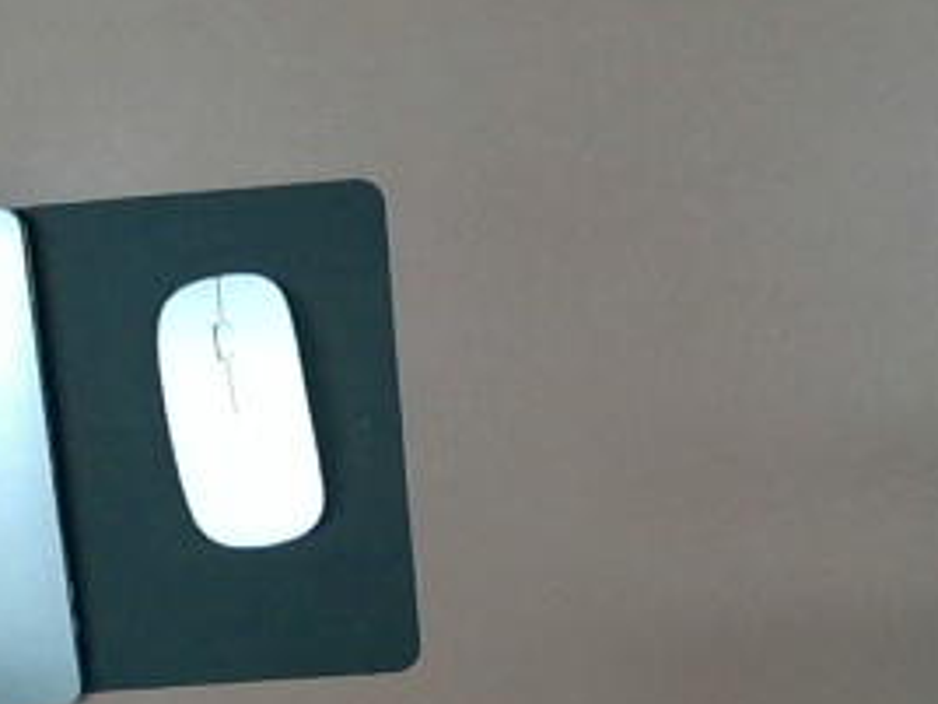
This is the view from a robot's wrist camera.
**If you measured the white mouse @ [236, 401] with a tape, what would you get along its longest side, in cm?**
At its longest, the white mouse @ [236, 401] measures roughly 11 centimeters.

